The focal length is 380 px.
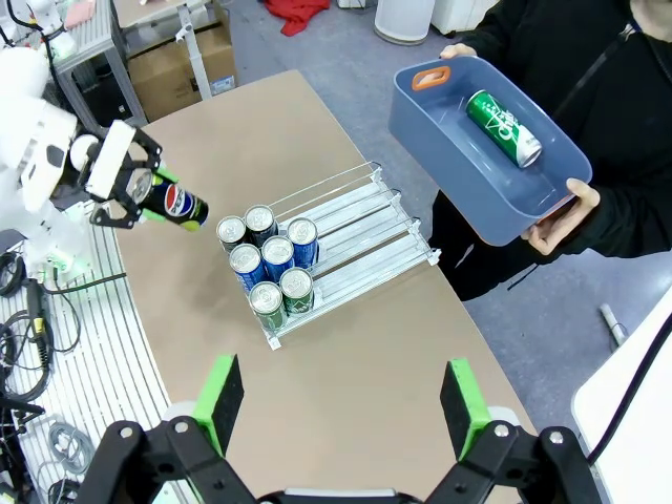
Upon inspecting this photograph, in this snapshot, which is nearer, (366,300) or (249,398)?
(249,398)

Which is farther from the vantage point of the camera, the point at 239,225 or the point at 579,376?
the point at 579,376

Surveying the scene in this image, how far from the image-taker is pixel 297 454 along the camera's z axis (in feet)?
2.012

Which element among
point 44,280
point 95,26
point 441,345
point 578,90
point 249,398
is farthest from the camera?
point 95,26

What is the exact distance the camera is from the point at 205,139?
0.869m

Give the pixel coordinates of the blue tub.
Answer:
(462, 158)

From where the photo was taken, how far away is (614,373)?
685 millimetres

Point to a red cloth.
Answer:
(300, 12)

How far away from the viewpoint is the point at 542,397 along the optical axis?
5.067 ft

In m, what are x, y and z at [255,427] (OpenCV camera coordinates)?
(-0.141, 0.297, 0.628)

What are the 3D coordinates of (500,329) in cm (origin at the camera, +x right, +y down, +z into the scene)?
(79.3, 31.5, 166.9)

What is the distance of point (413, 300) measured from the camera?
0.732 meters

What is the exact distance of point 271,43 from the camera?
2294 mm

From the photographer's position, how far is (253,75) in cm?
215.6

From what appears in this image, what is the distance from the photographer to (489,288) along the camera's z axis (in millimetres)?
1153

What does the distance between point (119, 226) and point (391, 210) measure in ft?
1.803

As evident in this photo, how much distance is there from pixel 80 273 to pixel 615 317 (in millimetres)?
2444

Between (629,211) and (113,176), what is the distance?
2.226 feet

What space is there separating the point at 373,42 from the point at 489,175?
88.88 inches

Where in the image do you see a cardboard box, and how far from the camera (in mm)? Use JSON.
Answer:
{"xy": [158, 71], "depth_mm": 1676}
